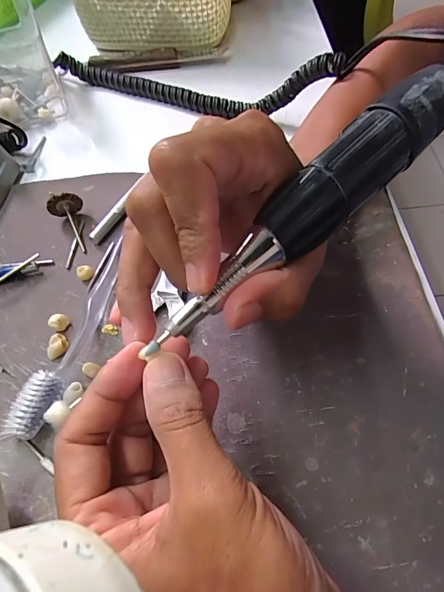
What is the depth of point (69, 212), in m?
0.24
